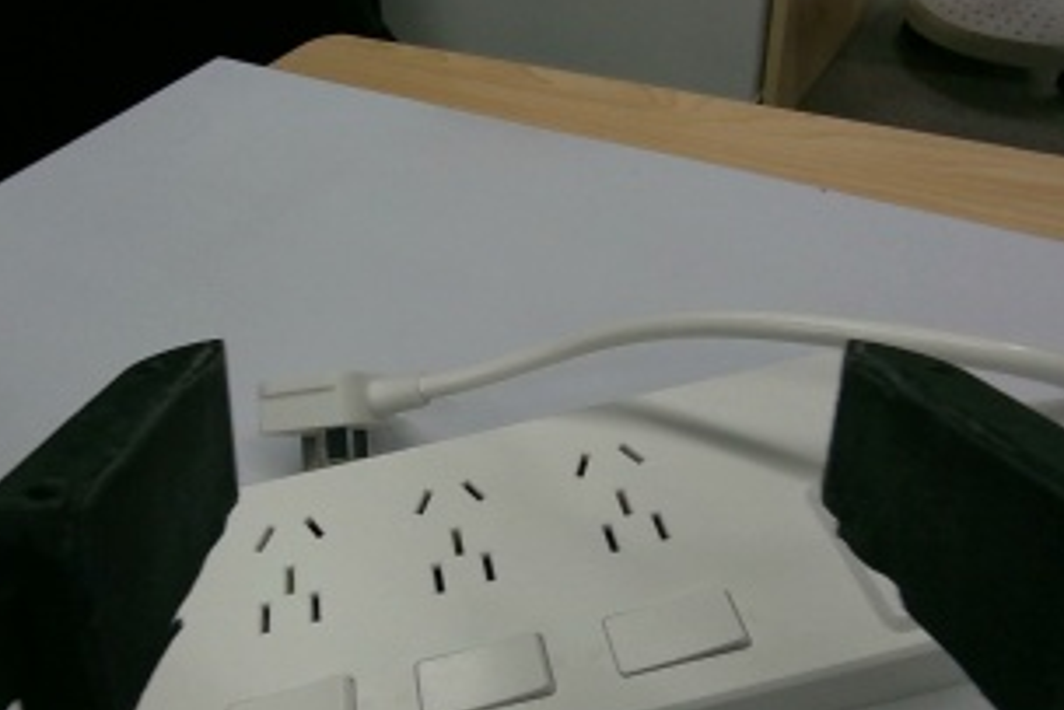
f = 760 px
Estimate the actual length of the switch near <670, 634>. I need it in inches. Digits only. 1.1
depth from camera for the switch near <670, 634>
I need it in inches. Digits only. 6.6
